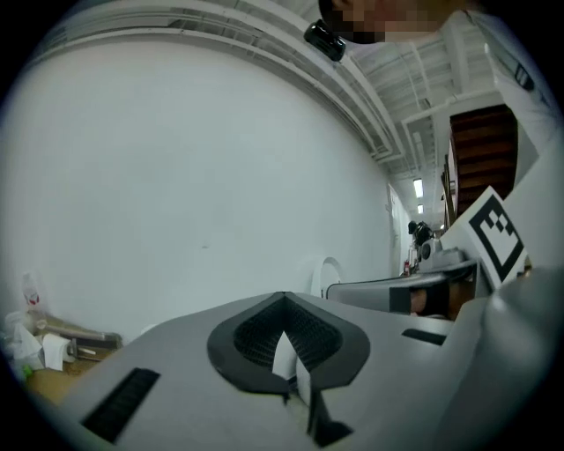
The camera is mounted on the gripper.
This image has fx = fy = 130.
| camera-to-pixel (159, 253) distance | 38.1 centimeters |
| pixel (369, 135) range from camera | 159.5 centimeters |
| d(pixel (275, 245), pixel (295, 194)) | 33.0 centimeters |
